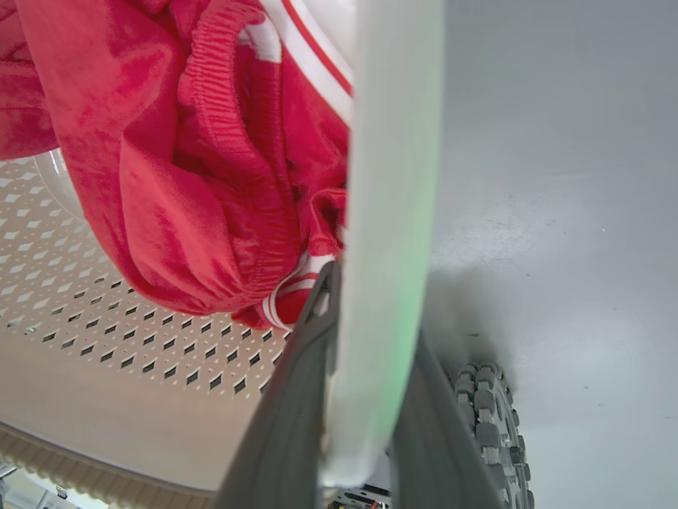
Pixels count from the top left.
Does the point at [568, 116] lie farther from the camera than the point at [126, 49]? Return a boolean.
true
